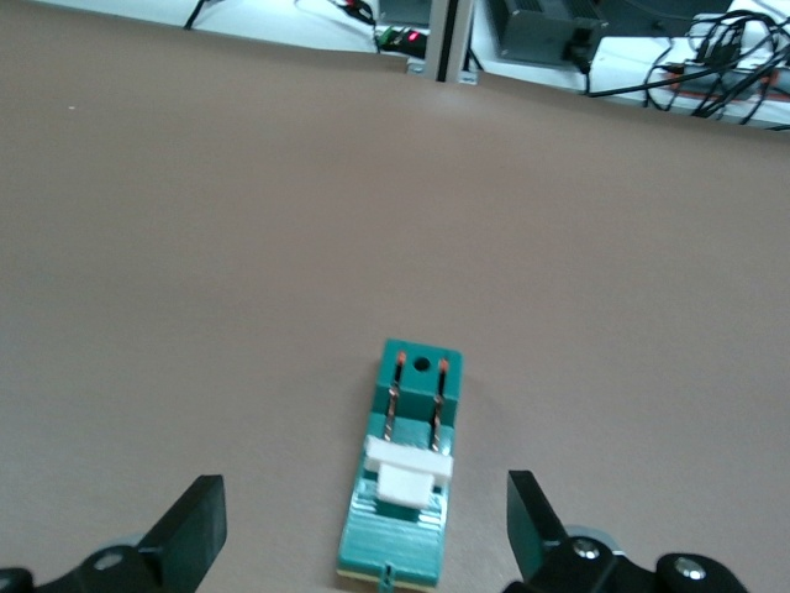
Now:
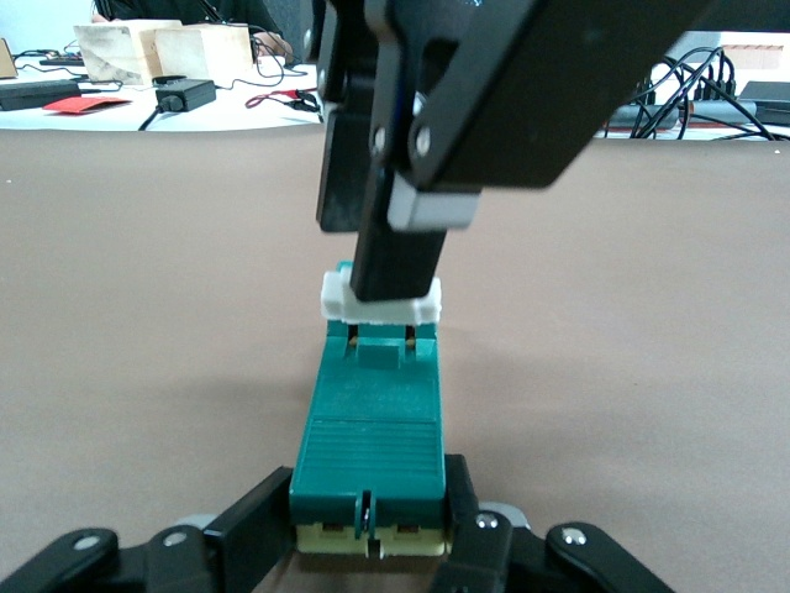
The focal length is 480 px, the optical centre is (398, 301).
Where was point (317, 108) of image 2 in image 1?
[372, 21]
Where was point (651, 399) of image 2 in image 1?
[610, 478]
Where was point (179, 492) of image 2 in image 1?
[259, 513]
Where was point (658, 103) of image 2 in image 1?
[740, 68]
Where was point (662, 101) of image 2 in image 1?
[745, 68]
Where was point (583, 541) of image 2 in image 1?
on the gripper
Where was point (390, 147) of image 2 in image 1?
moved
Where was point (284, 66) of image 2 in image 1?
out of view
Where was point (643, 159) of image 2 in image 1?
[697, 158]
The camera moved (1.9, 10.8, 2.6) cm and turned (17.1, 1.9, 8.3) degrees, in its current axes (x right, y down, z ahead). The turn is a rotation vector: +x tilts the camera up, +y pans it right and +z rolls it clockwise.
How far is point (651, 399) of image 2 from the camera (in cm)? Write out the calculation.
In image 1: (610, 478)
Lens distortion: small
Without the rotation = (610, 478) rotated by (-17.1, -1.9, -8.3) degrees = (662, 622)
Disparity in y = 622 − 399 = 223 px
Pixels from centre = 622 − 301 = 321 px
Depth = (focal length × move down − pixels from centre × move ahead) / disparity = (480 × 10.8 − 321 × 2.6) / 223 = (5184 − 834.6) / 223 = 4349.4 / 223 = 19.5 cm
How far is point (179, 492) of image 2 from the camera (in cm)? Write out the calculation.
In image 1: (259, 513)
Lens distortion: small
Without the rotation = (259, 513) rotated by (-17.1, -1.9, -8.3) degrees = (260, 746)
Disparity in y = 746 − 492 = 254 px
Pixels from centre = 746 − 301 = 445 px
Depth = (focal length × move down − pixels from centre × move ahead) / disparity = (480 × 10.8 − 445 × 2.6) / 254 = (5184 − 1157) / 254 = 4027 / 254 = 15.9 cm
